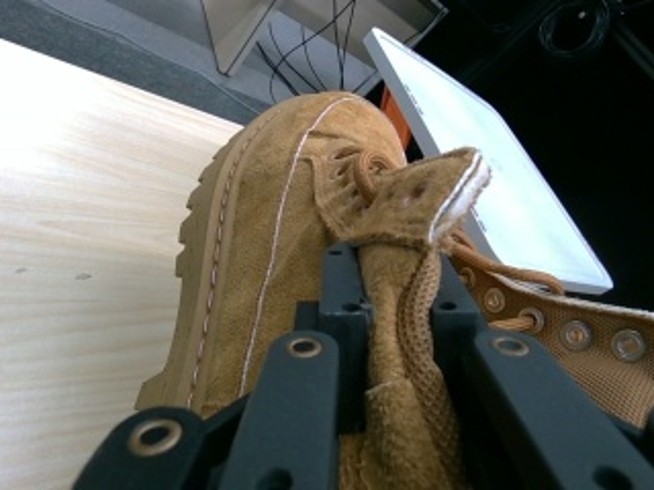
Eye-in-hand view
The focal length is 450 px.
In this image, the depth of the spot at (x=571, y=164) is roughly 119.3 centimetres.
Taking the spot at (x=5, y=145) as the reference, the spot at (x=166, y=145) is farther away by 9.8 centimetres.
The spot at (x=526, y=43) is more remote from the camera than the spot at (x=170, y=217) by 89.5 centimetres.
